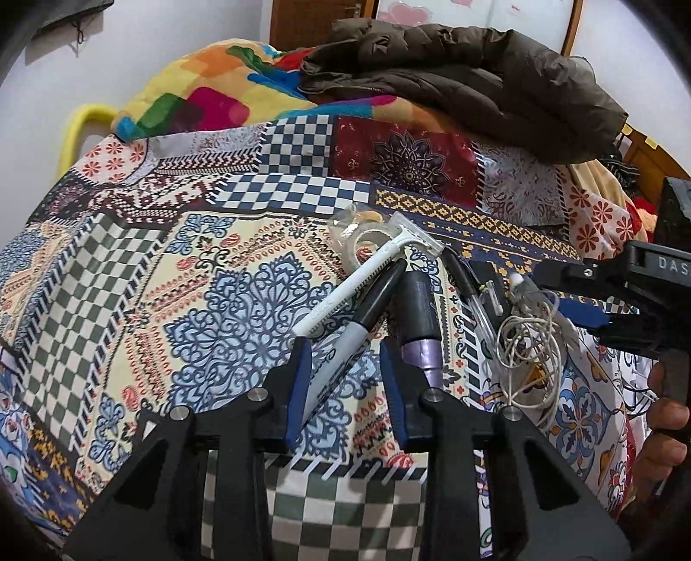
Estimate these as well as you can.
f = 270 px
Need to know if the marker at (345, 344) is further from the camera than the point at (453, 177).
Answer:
no
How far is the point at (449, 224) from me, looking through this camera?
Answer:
Approximately 9.0 inches.
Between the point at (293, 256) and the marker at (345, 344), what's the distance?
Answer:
About 3.2 inches, straight-line.
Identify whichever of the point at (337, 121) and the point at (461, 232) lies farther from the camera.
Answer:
Farther: the point at (337, 121)
